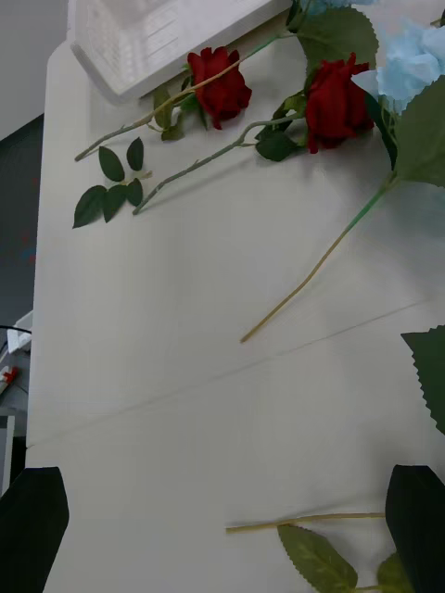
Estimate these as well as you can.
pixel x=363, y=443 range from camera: 0.268 m
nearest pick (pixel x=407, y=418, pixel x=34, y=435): Pixel x=407, y=418
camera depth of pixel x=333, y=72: 0.335 m
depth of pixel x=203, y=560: 0.281 m
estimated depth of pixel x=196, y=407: 0.336 m
